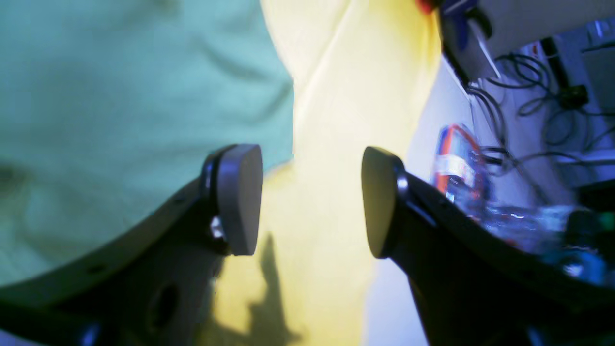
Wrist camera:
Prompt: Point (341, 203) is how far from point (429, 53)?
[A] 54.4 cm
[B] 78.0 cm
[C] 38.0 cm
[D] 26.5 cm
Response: [C]

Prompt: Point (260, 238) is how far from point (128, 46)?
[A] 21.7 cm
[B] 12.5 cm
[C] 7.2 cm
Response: [A]

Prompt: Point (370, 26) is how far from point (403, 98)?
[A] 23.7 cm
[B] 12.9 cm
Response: [B]

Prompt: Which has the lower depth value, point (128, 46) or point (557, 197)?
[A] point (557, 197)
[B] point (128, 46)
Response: [B]

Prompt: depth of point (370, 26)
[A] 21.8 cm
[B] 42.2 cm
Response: [B]

